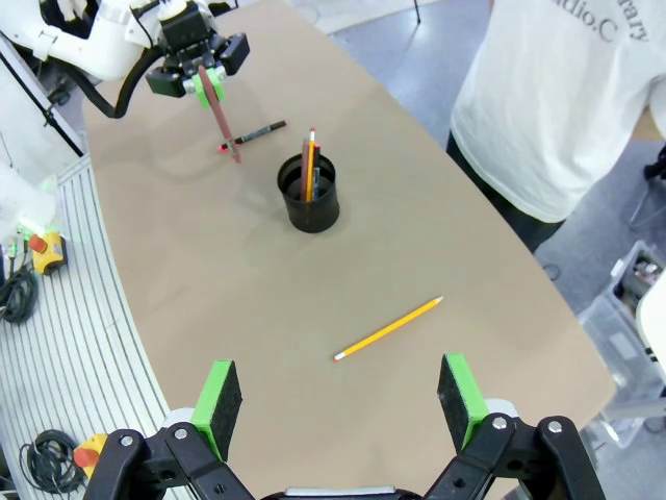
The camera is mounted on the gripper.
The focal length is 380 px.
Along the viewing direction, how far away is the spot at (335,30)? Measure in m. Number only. 2.174
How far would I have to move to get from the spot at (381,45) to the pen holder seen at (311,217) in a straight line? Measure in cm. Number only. 202.3
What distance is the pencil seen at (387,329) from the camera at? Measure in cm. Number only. 51.9
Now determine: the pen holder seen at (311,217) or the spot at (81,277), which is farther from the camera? spot at (81,277)
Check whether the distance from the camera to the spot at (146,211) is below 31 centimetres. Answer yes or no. No
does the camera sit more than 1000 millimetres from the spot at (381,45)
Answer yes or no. Yes
